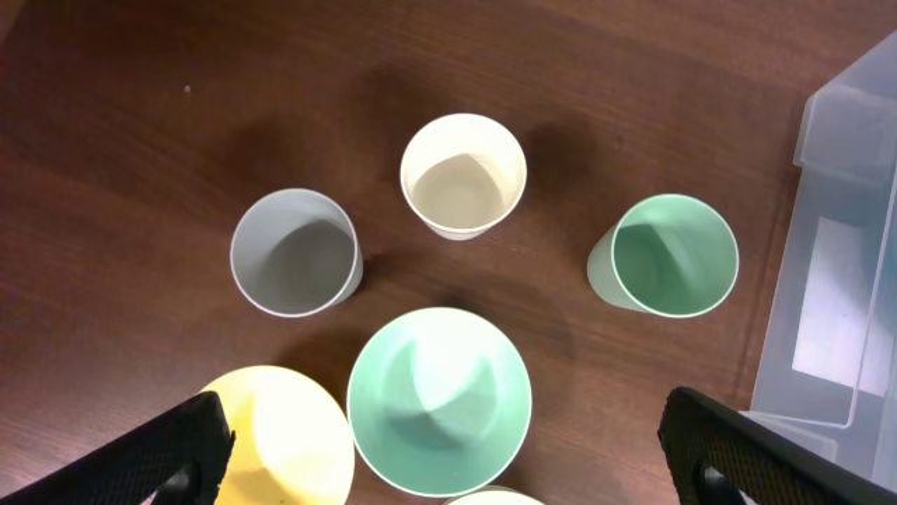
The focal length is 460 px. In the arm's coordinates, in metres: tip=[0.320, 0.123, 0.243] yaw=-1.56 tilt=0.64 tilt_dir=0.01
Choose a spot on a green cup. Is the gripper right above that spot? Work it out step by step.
Green cup: pixel (440, 394)
Spot straight below the gripper: (446, 359)
Error right in the picture ~ -0.004 m
Error up in the picture ~ -0.026 m
Picture right, in the arm's axes = (cos(yaw), sin(yaw)) = (cos(-1.56), sin(-1.56)) = (0.011, -1.000)
Picture up, in the arm's axes = (-sin(yaw), cos(yaw)) = (1.000, 0.011)
Move = error right * picture right + error up * picture up = -0.004 * (0.011, -1.000) + (-0.026) * (1.000, 0.011) = (-0.026, 0.004) m
Target = tip + move = (0.320, 0.123) + (-0.026, 0.004) = (0.294, 0.127) m
Distance to move = sqrt((-0.026)**2 + 0.004**2) = 0.026 m
Lined up (within 0.02 m)? 0.026 >= 0.02, so no
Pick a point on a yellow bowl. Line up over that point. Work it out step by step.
Yellow bowl: pixel (290, 467)
Spot straight below the gripper: (446, 359)
Error right in the picture ~ -0.113 m
Error up in the picture ~ -0.079 m
Picture right, in the arm's axes = (cos(yaw), sin(yaw)) = (cos(-1.56), sin(-1.56)) = (0.011, -1.000)
Picture up, in the arm's axes = (-sin(yaw), cos(yaw)) = (1.000, 0.011)
Move = error right * picture right + error up * picture up = -0.113 * (0.011, -1.000) + (-0.079) * (1.000, 0.011) = (-0.080, 0.112) m
Target = tip + move = (0.320, 0.123) + (-0.080, 0.112) = (0.240, 0.235) m
Distance to move = sqrt((-0.080)**2 + 0.112**2) = 0.138 m
Lined up to begin with (within 0.02 m)? 0.138 >= 0.02, so no
